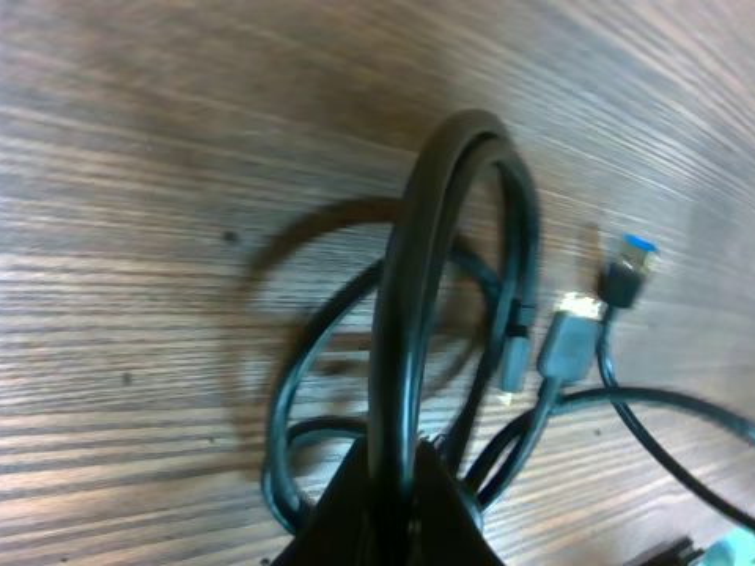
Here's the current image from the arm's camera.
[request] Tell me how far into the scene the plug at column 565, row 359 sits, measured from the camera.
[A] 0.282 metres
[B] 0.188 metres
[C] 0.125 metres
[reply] [B]
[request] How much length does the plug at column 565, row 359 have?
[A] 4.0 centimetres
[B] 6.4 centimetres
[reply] [A]
